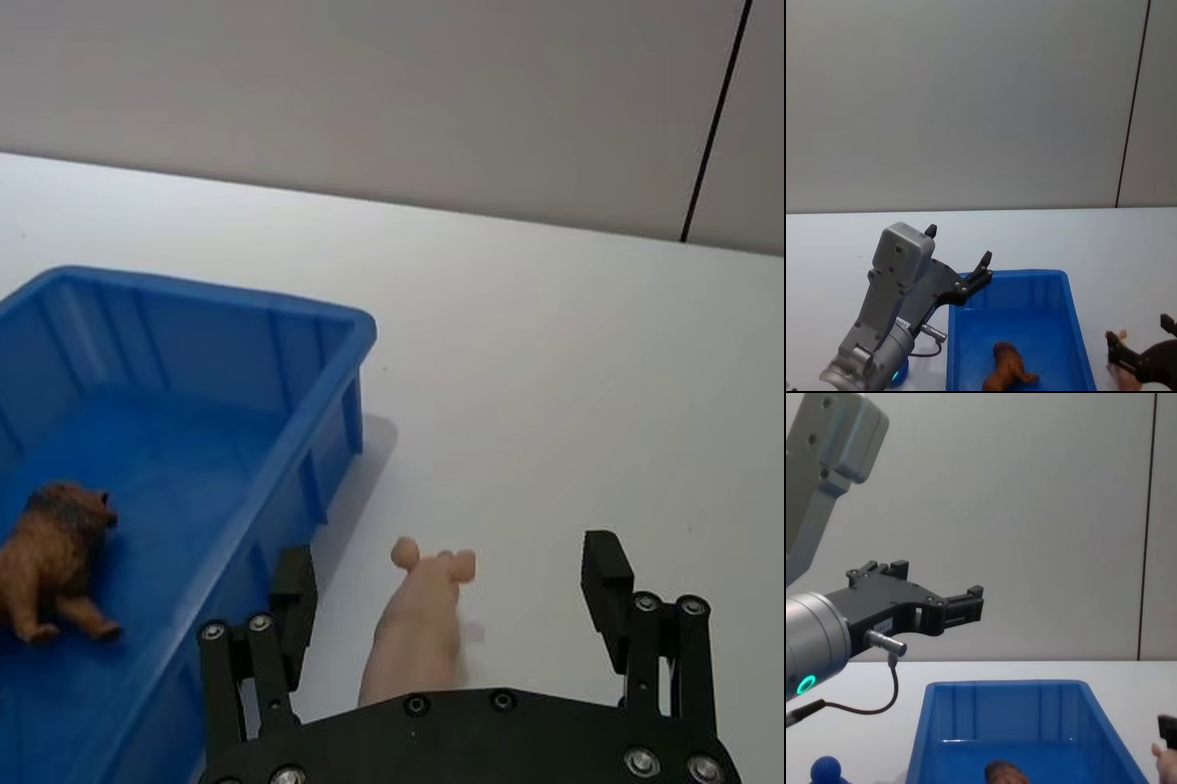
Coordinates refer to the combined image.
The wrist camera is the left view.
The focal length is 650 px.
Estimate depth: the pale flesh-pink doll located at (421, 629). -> 8.1 inches.
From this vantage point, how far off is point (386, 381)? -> 14.7 inches.
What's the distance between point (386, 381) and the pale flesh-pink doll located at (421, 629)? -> 7.4 inches.
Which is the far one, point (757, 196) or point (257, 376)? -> Point (757, 196).
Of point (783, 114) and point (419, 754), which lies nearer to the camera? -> Point (419, 754).
